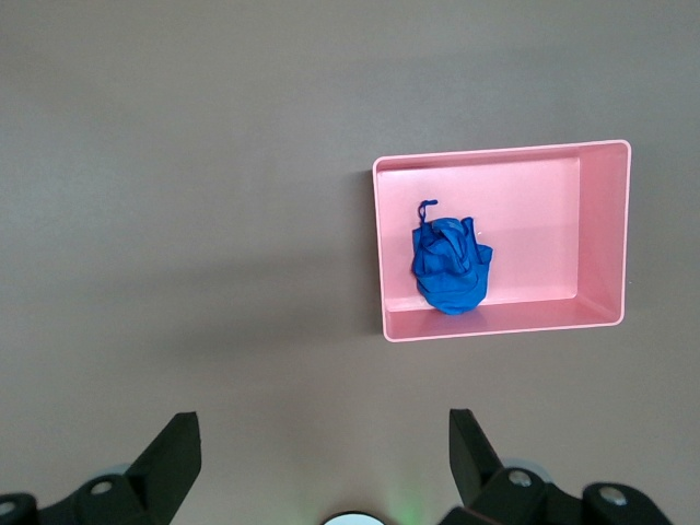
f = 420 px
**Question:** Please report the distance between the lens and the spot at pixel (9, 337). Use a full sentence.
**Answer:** The distance from the camera to the spot at pixel (9, 337) is 26.1in.

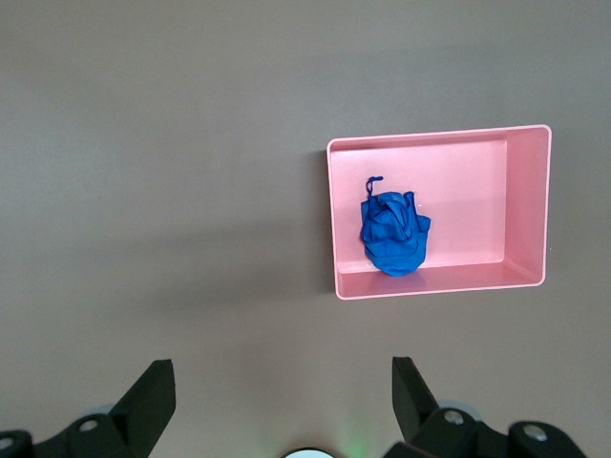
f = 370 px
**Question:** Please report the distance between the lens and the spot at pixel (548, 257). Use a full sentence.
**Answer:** The distance from the camera to the spot at pixel (548, 257) is 25.6in.

